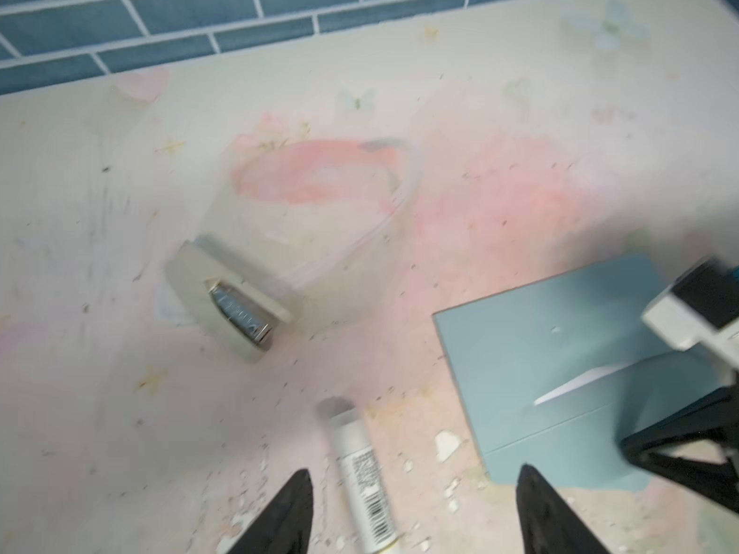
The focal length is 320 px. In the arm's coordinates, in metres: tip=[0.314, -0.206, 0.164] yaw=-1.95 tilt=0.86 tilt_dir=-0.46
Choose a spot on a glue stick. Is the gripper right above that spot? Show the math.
Glue stick: pixel (359, 473)
Where the gripper would land: (390, 456)
Gap right in the image ≈ -0.020 m
Gap up in the image ≈ -0.008 m
Image right, in the arm's axes = (cos(yaw), sin(yaw)) = (cos(-1.95), sin(-1.95)) = (-0.370, -0.929)
Image up, in the arm's axes = (-sin(yaw), cos(yaw)) = (0.929, -0.370)
Move = gap right · image right + gap up · image up = -0.020 · (-0.370, -0.929) + (-0.008) · (0.929, -0.370) = (0.000, 0.022) m
New position = tip + move = (0.314, -0.206) + (0.000, 0.022) = (0.314, -0.184) m
Distance to move = √(0.000² + 0.022²) = 0.022 m
Lined up (within 0.02 m)? 0.022 ≥ 0.02, so no
